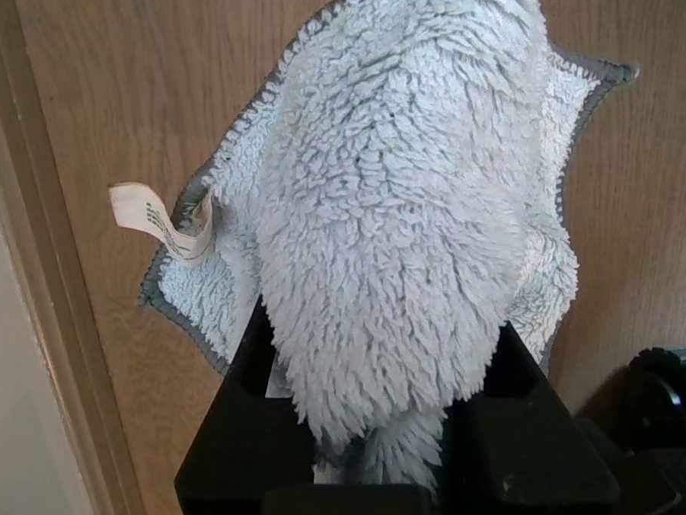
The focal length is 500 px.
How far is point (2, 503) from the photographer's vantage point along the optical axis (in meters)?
0.39

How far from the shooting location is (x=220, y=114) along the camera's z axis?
1.434 ft

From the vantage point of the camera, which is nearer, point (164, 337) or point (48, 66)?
point (48, 66)

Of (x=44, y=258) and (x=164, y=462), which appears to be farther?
(x=164, y=462)

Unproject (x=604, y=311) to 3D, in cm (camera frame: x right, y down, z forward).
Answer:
(27.2, 5.7, 52.4)

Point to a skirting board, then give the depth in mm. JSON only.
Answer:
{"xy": [21, 219], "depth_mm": 405}

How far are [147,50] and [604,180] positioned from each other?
0.42 m

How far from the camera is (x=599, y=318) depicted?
1.726 ft

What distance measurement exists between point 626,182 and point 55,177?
0.53m

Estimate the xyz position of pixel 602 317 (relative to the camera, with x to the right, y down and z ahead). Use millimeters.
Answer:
(270, 63, 526)

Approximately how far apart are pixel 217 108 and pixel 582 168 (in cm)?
33.4

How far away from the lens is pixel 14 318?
410 millimetres

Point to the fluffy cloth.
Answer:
(387, 219)

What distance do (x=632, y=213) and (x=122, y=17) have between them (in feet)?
1.61

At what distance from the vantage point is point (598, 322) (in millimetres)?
528

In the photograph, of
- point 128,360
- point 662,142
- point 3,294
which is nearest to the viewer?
point 3,294

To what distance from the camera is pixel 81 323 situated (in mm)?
487

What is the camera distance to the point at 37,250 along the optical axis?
418 millimetres

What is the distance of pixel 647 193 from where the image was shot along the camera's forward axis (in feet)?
1.57
